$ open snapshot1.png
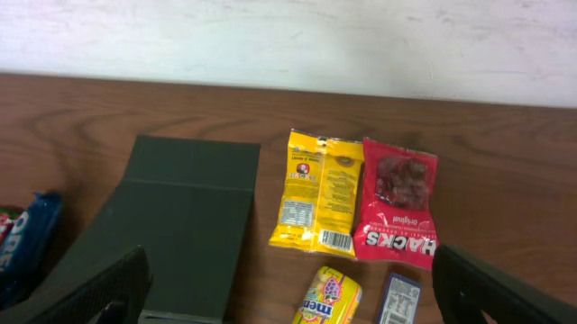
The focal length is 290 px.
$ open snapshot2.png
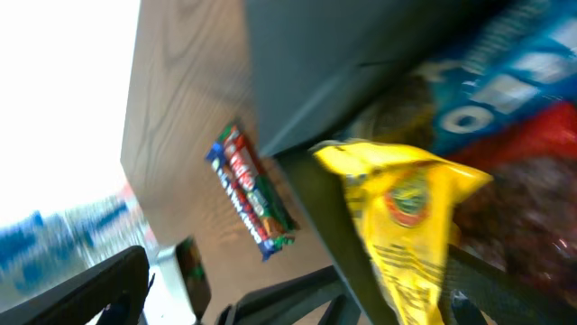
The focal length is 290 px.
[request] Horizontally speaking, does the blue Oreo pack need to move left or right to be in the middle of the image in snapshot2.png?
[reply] left
